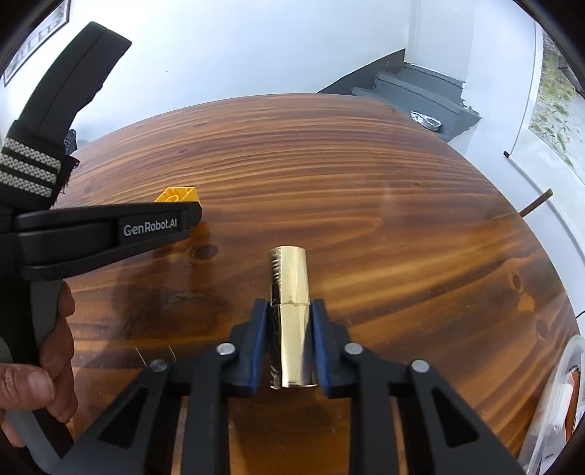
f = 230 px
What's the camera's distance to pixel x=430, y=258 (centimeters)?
It's about 15.7 centimeters away.
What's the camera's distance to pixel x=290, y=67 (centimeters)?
It's about 123.8 centimeters away.
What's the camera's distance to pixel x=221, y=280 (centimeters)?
It's about 14.6 centimeters away.
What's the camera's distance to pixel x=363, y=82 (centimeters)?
It's about 137.4 centimeters away.
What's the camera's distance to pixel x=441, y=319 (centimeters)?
It's about 12.4 centimeters away.
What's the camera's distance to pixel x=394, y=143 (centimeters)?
It's about 29.7 centimeters away.
